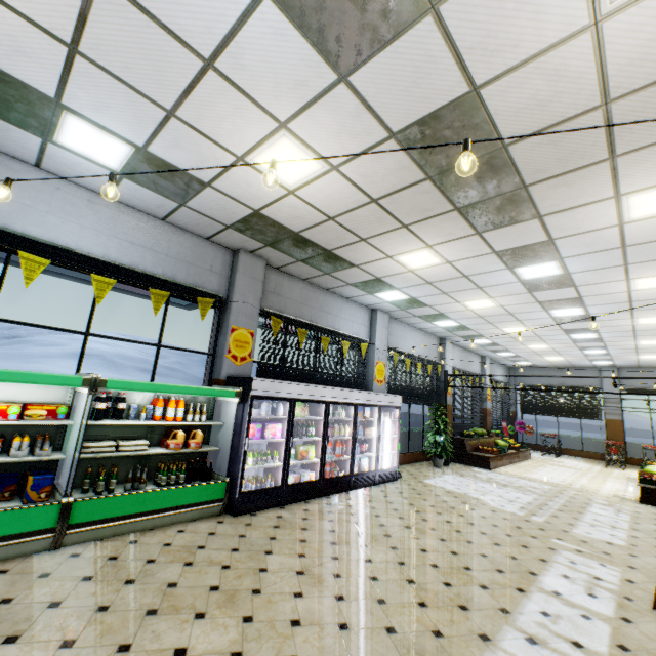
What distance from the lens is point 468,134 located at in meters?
3.60

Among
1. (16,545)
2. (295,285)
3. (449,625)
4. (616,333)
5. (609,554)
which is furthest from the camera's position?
(616,333)

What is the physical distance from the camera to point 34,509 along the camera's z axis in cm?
377

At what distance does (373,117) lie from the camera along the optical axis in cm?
349

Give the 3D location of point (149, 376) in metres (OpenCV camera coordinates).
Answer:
(-24.85, 6.76, 45.56)

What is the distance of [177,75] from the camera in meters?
3.21

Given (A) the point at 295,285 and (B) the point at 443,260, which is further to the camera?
(A) the point at 295,285

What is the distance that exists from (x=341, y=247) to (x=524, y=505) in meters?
7.24

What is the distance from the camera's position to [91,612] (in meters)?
2.95

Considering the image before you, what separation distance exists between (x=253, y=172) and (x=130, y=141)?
1.53m

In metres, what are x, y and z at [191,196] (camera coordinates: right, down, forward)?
(-2.18, -2.10, 5.23)

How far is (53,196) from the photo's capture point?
4.96 m

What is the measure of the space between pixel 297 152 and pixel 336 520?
578 centimetres

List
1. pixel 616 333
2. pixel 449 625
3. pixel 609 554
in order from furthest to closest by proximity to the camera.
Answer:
1. pixel 616 333
2. pixel 609 554
3. pixel 449 625

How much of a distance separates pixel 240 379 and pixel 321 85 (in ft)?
15.5

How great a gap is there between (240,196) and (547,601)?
662cm

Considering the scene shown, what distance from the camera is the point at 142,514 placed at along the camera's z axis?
179 inches

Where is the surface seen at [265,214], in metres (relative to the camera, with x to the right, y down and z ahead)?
(-1.06, -1.93, 5.58)

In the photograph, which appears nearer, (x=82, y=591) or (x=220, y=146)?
(x=82, y=591)

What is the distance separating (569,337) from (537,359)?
5.84 m

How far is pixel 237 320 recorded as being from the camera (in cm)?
680

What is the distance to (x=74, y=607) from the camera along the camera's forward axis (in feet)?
9.82

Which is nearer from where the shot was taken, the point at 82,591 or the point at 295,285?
the point at 82,591
